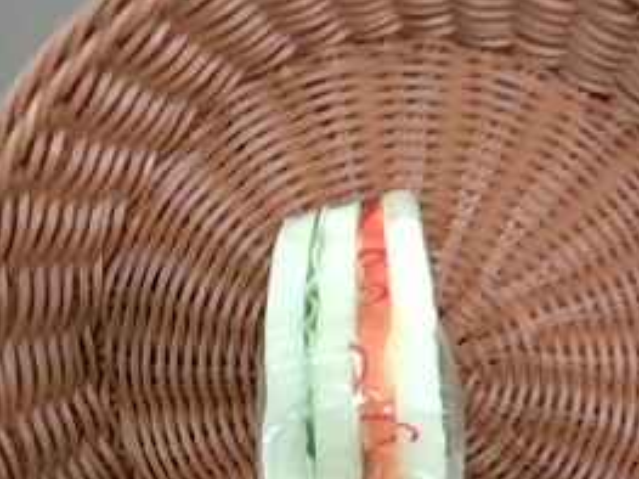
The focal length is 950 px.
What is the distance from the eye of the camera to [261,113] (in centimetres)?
32.7

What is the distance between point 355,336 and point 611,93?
4.81 inches

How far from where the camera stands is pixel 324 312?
271mm

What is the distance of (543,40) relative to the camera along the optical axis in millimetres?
302

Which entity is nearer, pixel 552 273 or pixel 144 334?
pixel 552 273

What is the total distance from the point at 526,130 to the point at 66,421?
18.3 cm

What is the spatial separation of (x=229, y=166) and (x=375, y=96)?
0.178 feet

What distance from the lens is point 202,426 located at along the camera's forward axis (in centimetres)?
33.5

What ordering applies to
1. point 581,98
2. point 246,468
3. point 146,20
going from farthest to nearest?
point 246,468 > point 581,98 > point 146,20

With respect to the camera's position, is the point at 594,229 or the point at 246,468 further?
the point at 246,468

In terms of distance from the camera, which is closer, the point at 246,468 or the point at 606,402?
the point at 606,402

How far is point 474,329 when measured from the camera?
31.7 centimetres

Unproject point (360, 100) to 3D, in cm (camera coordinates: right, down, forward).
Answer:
(1.5, -4.6, 32.2)

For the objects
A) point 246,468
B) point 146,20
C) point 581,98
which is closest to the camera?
point 146,20

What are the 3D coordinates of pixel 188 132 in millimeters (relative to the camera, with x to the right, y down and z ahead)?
(-43, -35, 332)

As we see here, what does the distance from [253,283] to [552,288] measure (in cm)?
10.1

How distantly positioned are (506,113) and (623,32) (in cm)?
4.9

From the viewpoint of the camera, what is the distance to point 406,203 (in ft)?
0.98

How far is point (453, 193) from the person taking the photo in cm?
31.7

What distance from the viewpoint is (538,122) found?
31.3 centimetres

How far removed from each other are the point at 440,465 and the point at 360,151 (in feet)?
0.39

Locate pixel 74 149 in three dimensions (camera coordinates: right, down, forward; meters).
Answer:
(-0.074, -0.027, 0.309)

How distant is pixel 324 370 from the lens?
259 millimetres
